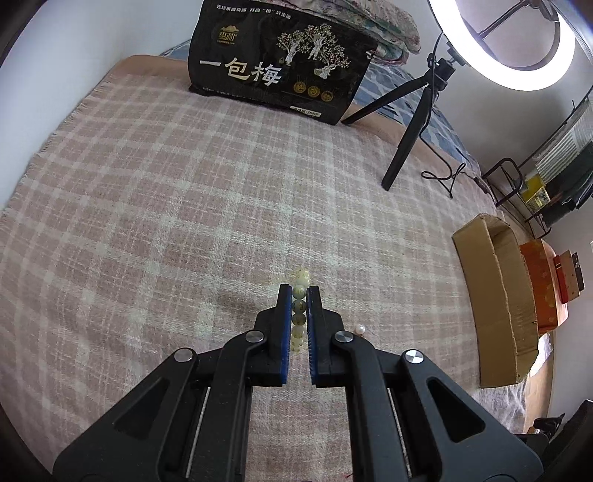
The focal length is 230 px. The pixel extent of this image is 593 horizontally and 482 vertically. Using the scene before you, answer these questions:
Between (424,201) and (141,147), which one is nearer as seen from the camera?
(141,147)

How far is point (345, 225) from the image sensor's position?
0.754 feet

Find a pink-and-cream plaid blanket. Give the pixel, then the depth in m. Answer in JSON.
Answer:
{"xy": [156, 193], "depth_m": 0.172}

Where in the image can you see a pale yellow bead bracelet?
(299, 310)

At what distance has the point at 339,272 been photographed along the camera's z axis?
0.200m

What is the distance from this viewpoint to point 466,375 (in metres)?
0.190

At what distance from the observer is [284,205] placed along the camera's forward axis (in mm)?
214

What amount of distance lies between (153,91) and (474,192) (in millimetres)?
669

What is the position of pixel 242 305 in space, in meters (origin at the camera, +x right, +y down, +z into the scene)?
(-0.040, 0.053, 0.159)

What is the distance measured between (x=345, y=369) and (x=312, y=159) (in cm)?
23.6

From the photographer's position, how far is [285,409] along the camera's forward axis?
13.1cm

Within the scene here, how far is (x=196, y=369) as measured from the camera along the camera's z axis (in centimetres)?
6.4

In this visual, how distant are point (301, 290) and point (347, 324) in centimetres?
8.2

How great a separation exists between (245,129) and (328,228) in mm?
154

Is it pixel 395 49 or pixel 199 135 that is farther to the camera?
pixel 395 49

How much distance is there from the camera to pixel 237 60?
8.83 inches

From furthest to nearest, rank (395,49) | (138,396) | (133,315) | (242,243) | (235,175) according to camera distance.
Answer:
(395,49) → (235,175) → (242,243) → (133,315) → (138,396)

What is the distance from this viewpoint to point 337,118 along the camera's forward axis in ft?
0.999

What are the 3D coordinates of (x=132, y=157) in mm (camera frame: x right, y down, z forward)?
(-166, -77, 178)
